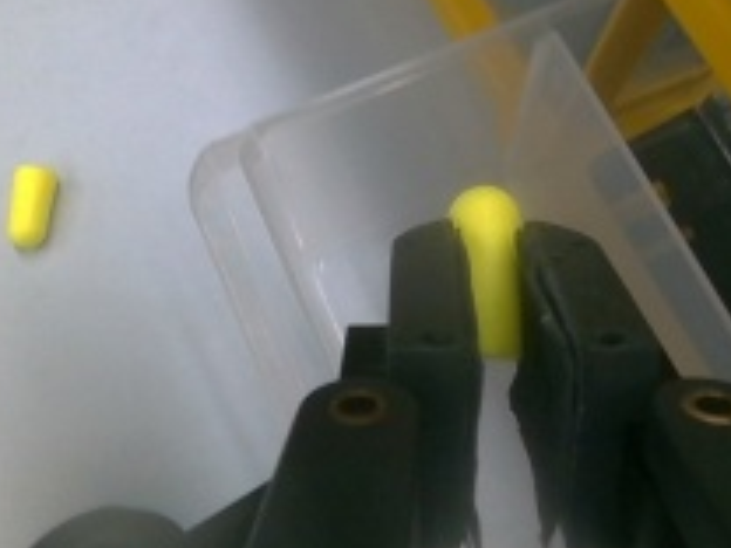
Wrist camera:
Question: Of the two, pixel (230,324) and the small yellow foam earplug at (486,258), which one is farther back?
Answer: pixel (230,324)

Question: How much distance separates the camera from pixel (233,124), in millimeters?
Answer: 256 millimeters

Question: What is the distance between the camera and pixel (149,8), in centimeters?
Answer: 27.0 centimeters

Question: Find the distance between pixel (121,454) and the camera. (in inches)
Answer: 8.9 inches

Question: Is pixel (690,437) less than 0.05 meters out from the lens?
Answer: no

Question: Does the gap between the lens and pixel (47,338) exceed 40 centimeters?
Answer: no

